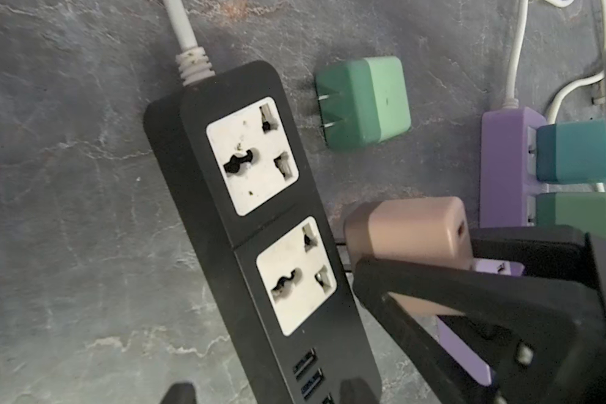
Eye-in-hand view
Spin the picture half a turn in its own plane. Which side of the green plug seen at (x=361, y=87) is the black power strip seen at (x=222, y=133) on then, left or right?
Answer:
right
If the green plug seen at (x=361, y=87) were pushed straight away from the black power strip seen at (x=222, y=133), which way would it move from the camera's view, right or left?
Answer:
right
